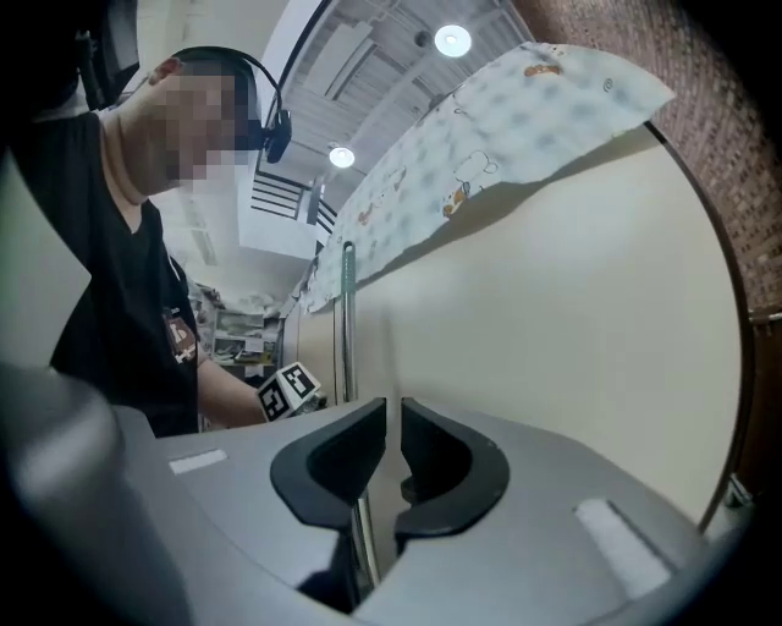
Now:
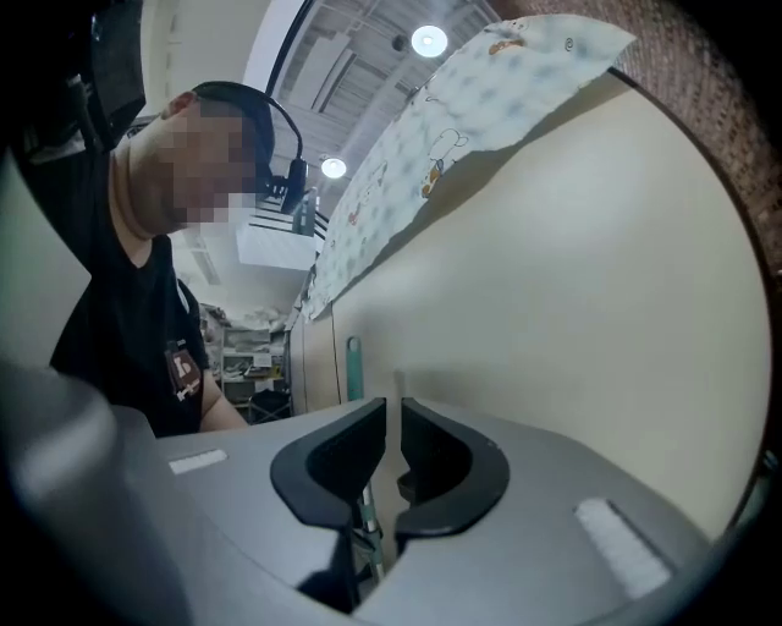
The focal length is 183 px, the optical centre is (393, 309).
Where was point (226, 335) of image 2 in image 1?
[219, 317]
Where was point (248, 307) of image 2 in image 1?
[244, 291]
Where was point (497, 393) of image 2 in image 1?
[495, 409]
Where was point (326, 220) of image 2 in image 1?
[333, 213]
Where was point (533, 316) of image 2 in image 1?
[535, 347]
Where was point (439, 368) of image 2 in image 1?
[442, 380]
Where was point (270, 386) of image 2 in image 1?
[260, 372]
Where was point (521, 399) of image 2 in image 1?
[515, 417]
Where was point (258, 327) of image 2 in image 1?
[252, 311]
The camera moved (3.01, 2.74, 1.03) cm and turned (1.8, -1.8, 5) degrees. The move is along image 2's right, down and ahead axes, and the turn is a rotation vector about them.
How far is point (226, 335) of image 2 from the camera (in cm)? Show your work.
In image 1: (219, 317)
Lens distortion: too large to triangulate
Estimated depth ≈ 240.4 cm
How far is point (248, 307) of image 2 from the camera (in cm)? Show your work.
In image 1: (244, 291)
Lens distortion: too large to triangulate
Estimated depth ≈ 270.1 cm
